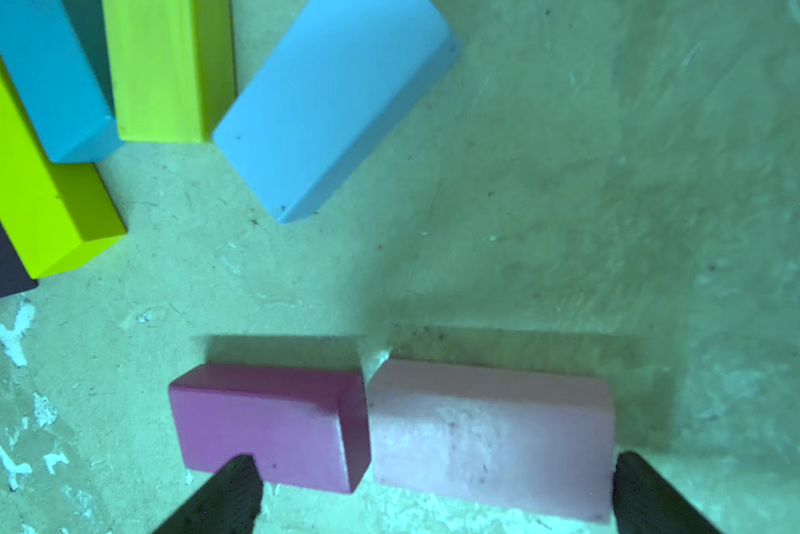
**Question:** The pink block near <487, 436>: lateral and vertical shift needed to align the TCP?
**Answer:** Right by 1.3 cm / up by 0.9 cm

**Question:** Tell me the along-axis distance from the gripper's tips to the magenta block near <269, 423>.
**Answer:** 2.0 cm

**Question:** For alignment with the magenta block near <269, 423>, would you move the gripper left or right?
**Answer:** Left

